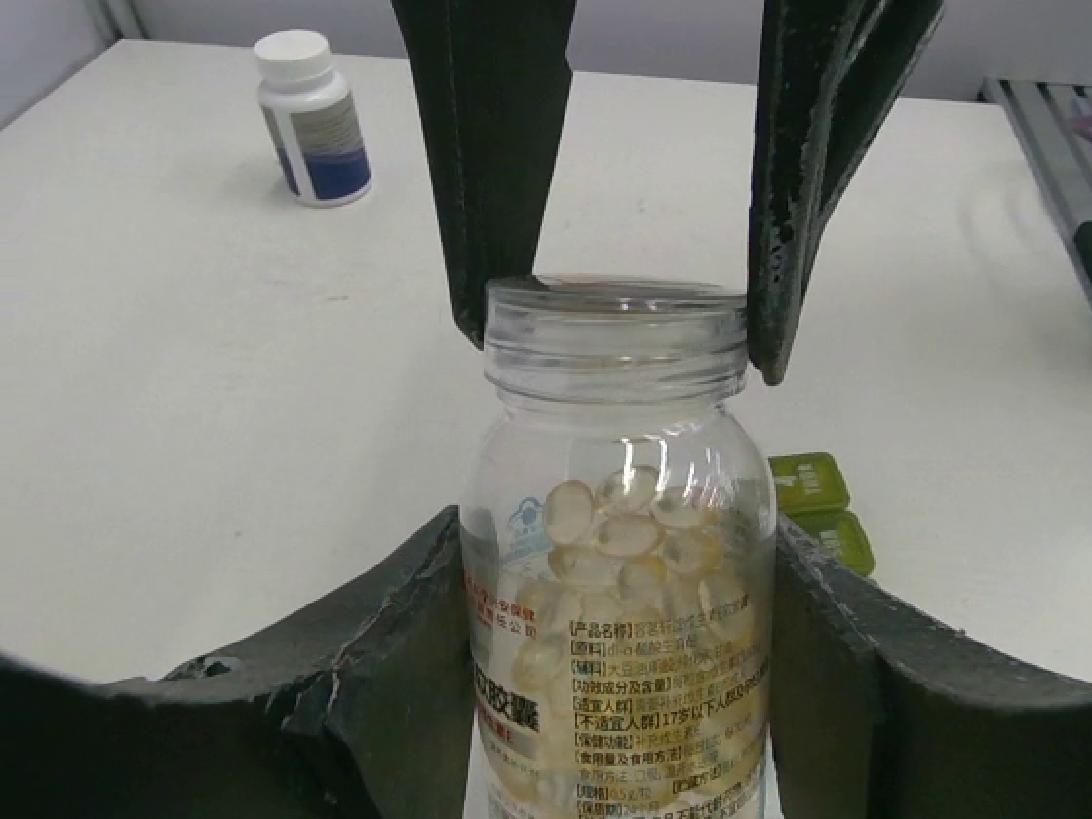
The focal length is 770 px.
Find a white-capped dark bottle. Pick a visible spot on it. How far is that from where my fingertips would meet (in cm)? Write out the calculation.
Where the fingertips would meet: pixel (625, 529), depth: about 14.9 cm
White-capped dark bottle: pixel (312, 117), depth: about 42.2 cm
Ahead = object depth - fingertip depth = 42.2 - 14.9 = 27.3 cm
Right of the fingertips: about -17.4 cm
Down from the fingertips: about -19.6 cm
Straight-line distance = sqrt(ahead^2 + right^2 + down^2) = sqrt(27.3^2 + (-17.4)^2 + (-19.6)^2) = 37.8 cm
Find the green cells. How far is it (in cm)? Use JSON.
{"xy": [819, 509], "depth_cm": 30.0}
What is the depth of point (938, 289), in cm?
43.0
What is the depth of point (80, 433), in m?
0.345
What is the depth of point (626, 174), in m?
0.497
